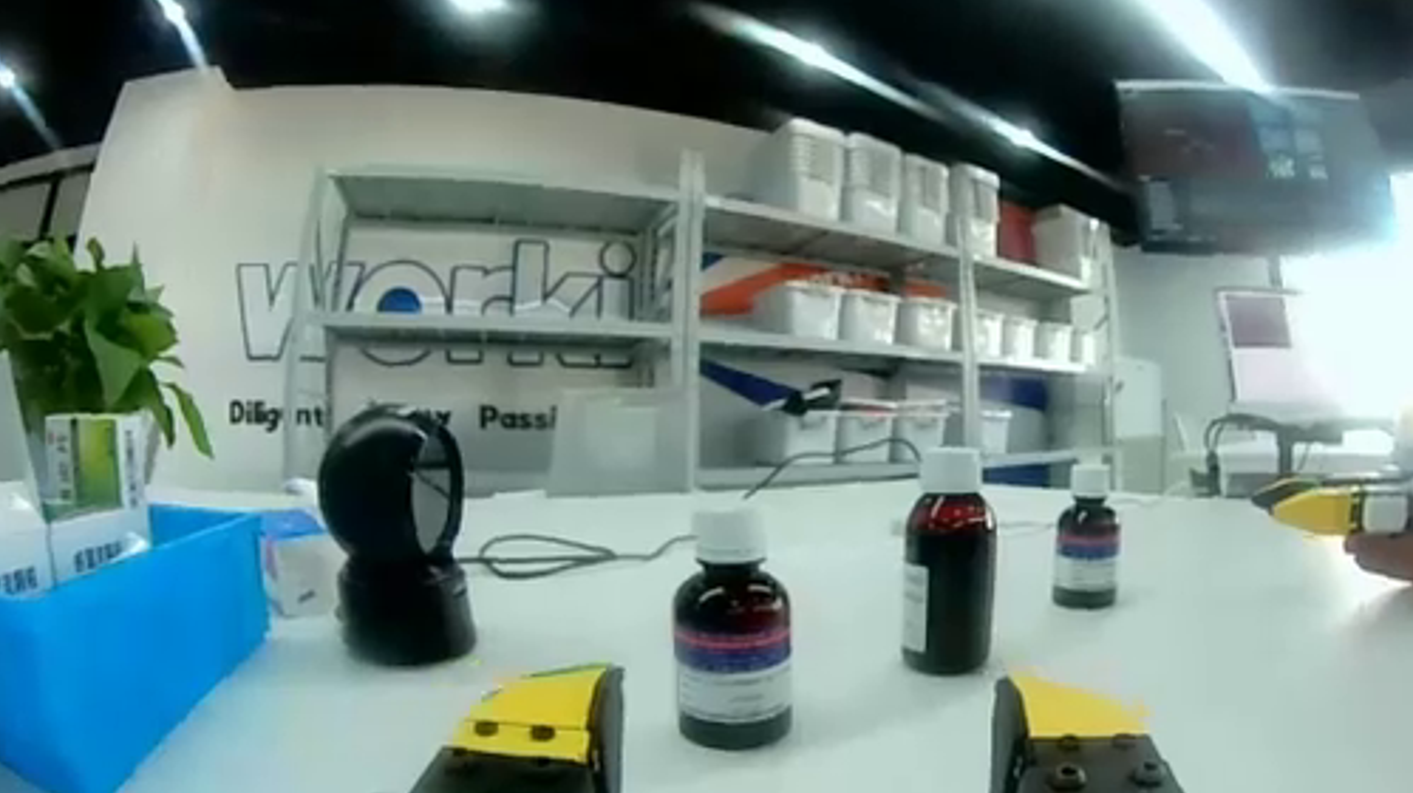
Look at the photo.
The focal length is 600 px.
Suppose the picture is mirrored top-to-bottom. Is the short bottle seen at (1088, 542) then to the right or left of the smaller dark bottle seen at (734, 706)?
Right
After swapping the smaller dark bottle seen at (734, 706) with the short bottle seen at (1088, 542), is the smaller dark bottle seen at (734, 706) on the left or right side of the short bottle seen at (1088, 542), as seen by the camera?
Right
Reading the picture downward from its upper edge, which comes last, the smaller dark bottle seen at (734, 706) or the short bottle seen at (1088, 542)?
The smaller dark bottle
In standard image coordinates, where y grows downward, which of the short bottle seen at (1088, 542) or the smaller dark bottle seen at (734, 706) has the larger y value?
The smaller dark bottle
For a time-of-flight sensor at the lens, would the smaller dark bottle seen at (734, 706) or the short bottle seen at (1088, 542) return its echo later? Answer the short bottle seen at (1088, 542) or the smaller dark bottle seen at (734, 706).
The short bottle
